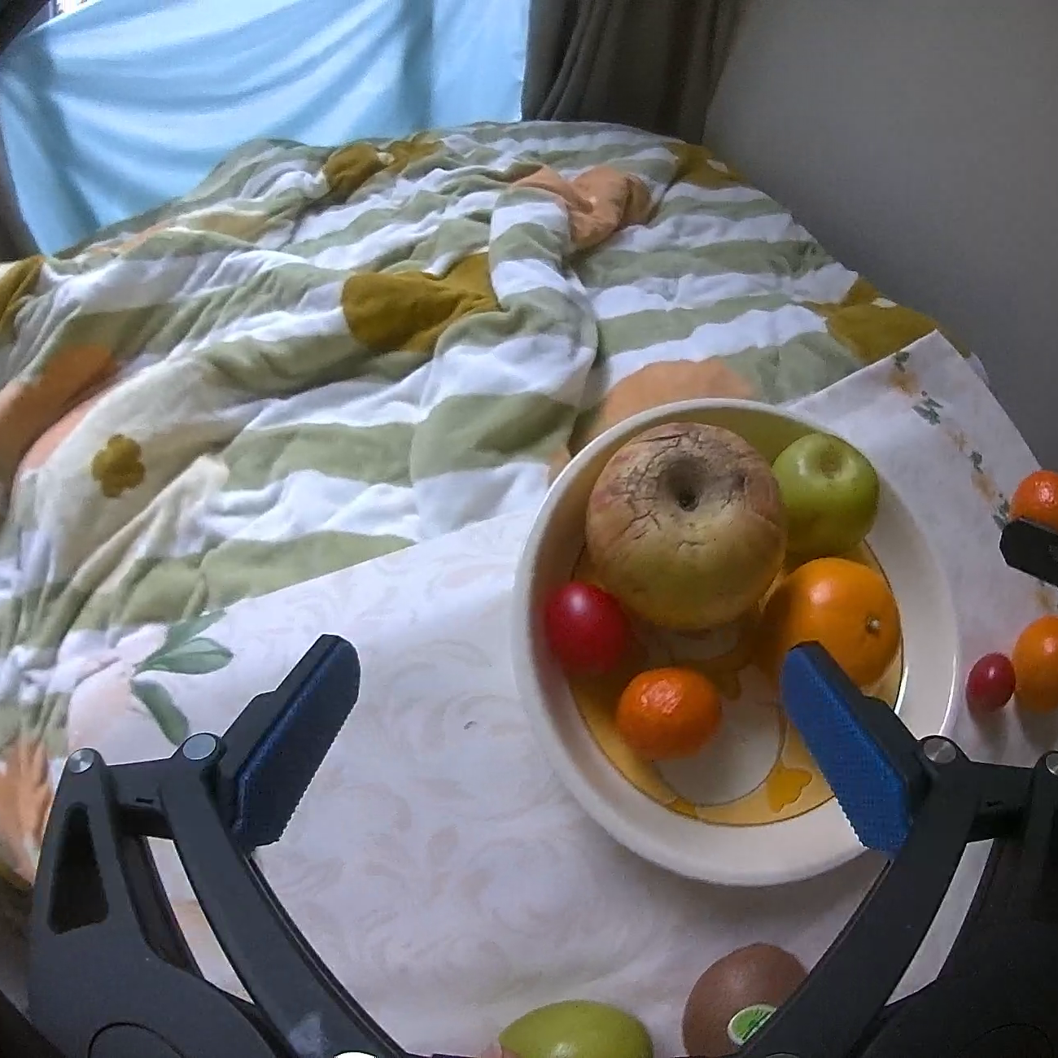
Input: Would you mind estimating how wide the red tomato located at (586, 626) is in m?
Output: Somewhere near 0.027 metres.
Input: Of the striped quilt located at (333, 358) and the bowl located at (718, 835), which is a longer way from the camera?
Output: The striped quilt is further away.
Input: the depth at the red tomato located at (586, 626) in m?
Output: The red tomato located at (586, 626) sits about 0.162 metres away.
